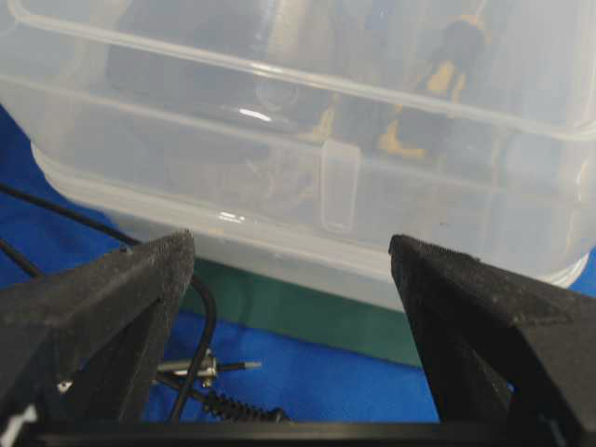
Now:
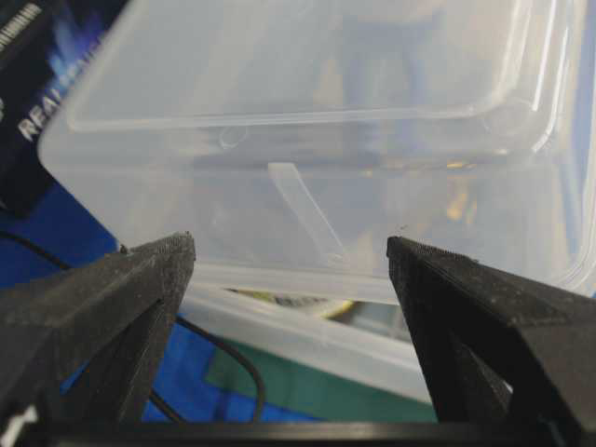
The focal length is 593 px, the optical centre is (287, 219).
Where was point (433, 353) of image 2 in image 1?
on the gripper
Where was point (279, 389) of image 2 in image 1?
[234, 305]
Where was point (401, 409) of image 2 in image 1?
[374, 321]
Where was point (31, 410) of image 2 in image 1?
on the gripper
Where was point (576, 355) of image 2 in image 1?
on the gripper
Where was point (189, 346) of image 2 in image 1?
hidden
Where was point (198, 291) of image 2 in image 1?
[122, 197]
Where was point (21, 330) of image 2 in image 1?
on the gripper
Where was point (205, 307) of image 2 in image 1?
[132, 216]
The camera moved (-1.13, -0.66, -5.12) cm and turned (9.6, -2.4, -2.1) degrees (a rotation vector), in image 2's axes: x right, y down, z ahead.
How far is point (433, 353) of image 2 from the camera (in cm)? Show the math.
In image 1: it moves with the camera, so can't triangulate
Estimated depth: about 13.4 cm
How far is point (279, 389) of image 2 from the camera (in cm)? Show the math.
In image 1: (234, 305)
Lens distortion: small
Without the rotation = (234, 305) rotated by (-9.6, 2.4, 2.1) degrees = (252, 408)
Disparity in x = 252 - 279 = -27 px
Pixels from centre = 252 - 287 = -35 px
Depth = (focal length * move right - pixels from centre * move ahead) / disparity = (593 * (-1.13) - (-35) * (-5.12)) / (-27) = (-670.09 - 179.2) / (-27) = -849.29 / (-27) = 31.5 cm
